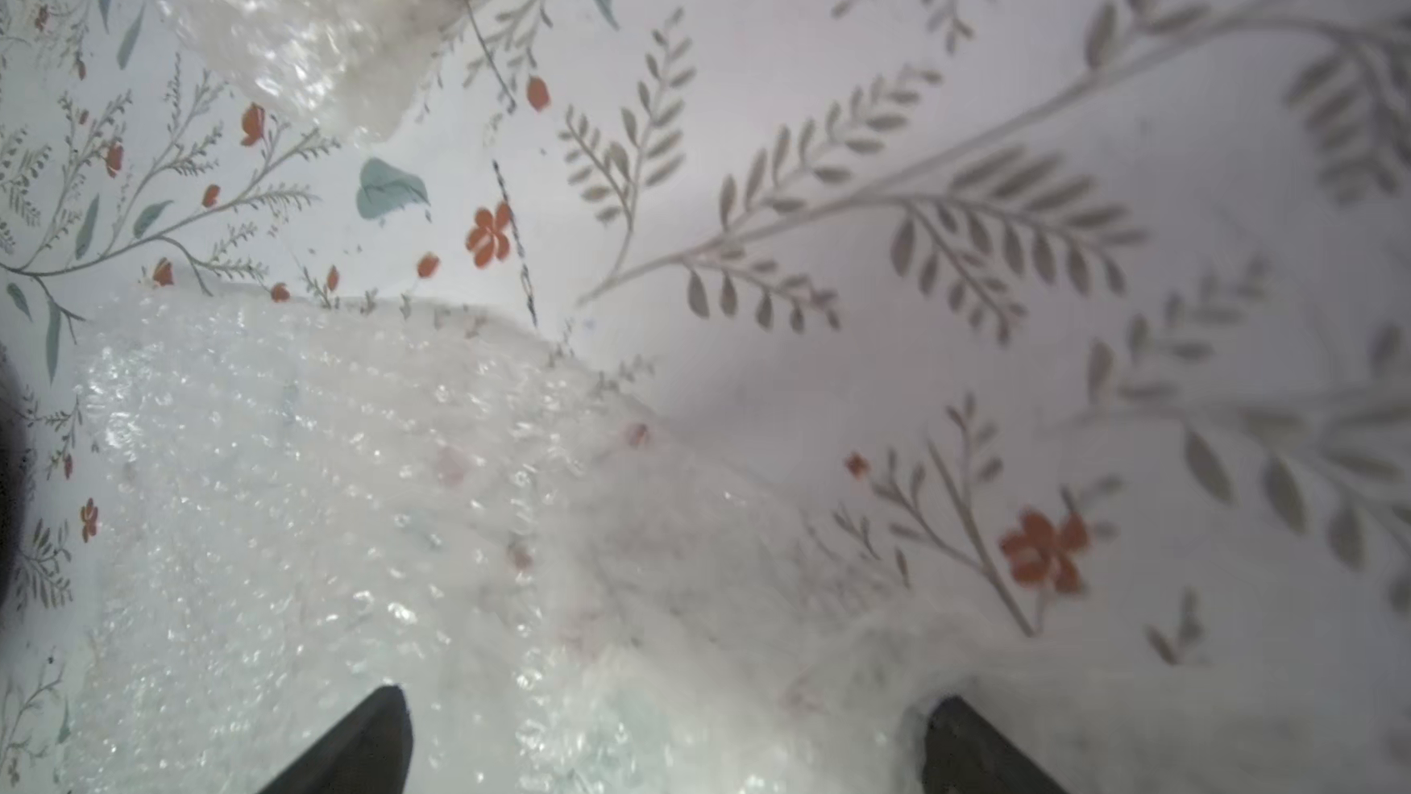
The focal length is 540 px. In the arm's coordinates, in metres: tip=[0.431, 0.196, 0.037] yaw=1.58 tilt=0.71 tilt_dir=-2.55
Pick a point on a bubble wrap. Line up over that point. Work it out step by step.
Bubble wrap: pixel (404, 507)
Spot straight below the gripper: (713, 680)
Offset right in the image: about -0.094 m
Offset up in the image: about 0.032 m
Image right, in the arm's axes = (cos(yaw), sin(yaw)) = (cos(1.58), sin(1.58)) = (-0.009, 1.000)
Image up, in the arm's axes = (-sin(yaw), cos(yaw)) = (-1.000, -0.009)
Move = offset right * image right + offset up * image up = -0.094 * (-0.009, 1.000) + 0.032 * (-1.000, -0.009) = (-0.031, -0.094) m
New position = tip + move = (0.431, 0.196) + (-0.031, -0.094) = (0.400, 0.102) m
Length of the move = sqrt((-0.031)^2 + (-0.094)^2) = 0.099 m
Already lined up (within 0.02 m)? 0.099 >= 0.02, so no
